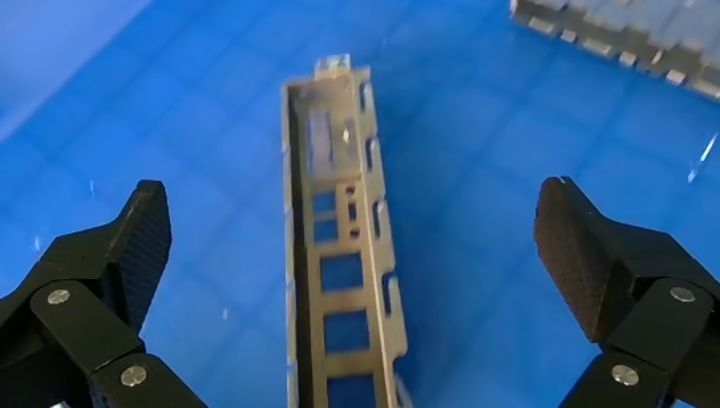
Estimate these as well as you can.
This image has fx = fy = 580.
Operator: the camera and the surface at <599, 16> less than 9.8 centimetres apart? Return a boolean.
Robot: false
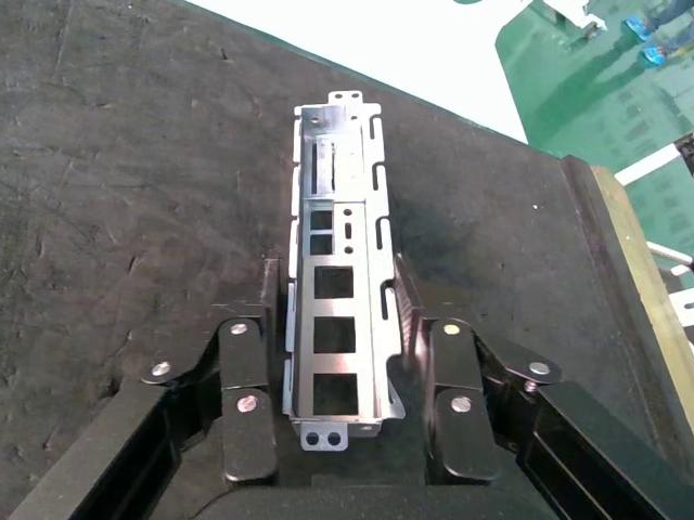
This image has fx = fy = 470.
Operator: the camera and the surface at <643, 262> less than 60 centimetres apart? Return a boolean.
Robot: true
